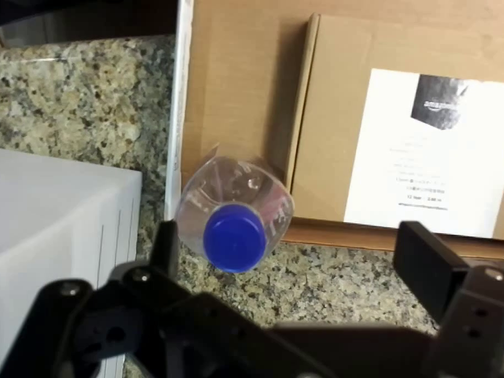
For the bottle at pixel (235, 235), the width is 62mm.
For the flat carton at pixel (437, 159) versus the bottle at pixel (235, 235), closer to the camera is the bottle.
